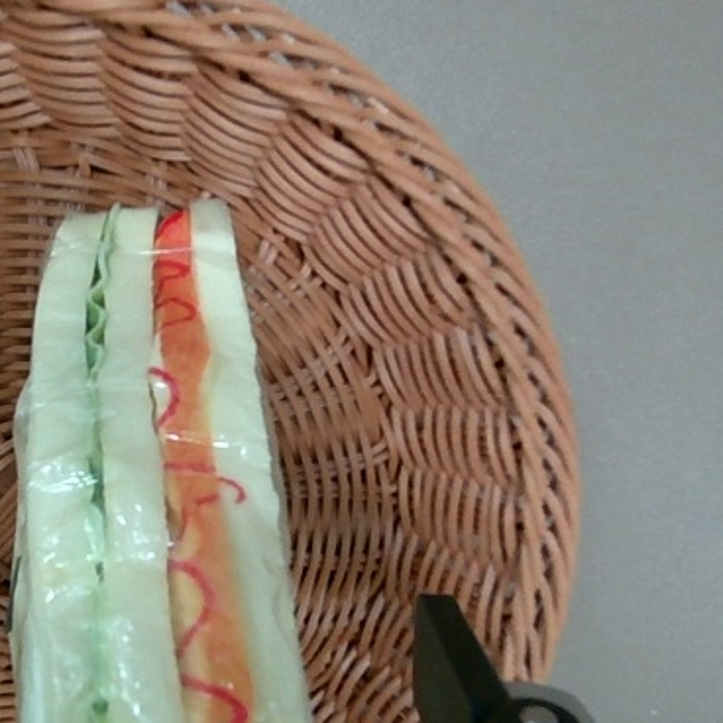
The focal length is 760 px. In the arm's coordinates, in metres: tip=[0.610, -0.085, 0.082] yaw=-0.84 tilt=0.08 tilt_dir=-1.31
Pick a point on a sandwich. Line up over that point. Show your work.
Sandwich: at (152, 549)
Where the gripper would land: (196, 608)
Gap right in the image ≈ -0.007 m
Gap up in the image ≈ 0.022 m
Image right, in the arm's axes = (cos(yaw), sin(yaw)) = (cos(-0.84), sin(-0.84)) = (0.667, -0.745)
Image up, in the arm's axes = (-sin(yaw), cos(yaw)) = (0.745, 0.667)
Move = gap right × image right + gap up × image up = -0.007 × (0.667, -0.745) + 0.022 × (0.745, 0.667) = (0.012, 0.020) m
New position = tip + move = (0.610, -0.085) + (0.012, 0.020) = (0.622, -0.065) m
Distance to move = √(0.012² + 0.020²) = 0.023 m
Lined up before moving (within 0.02 m)? 0.023 ≥ 0.02, so no
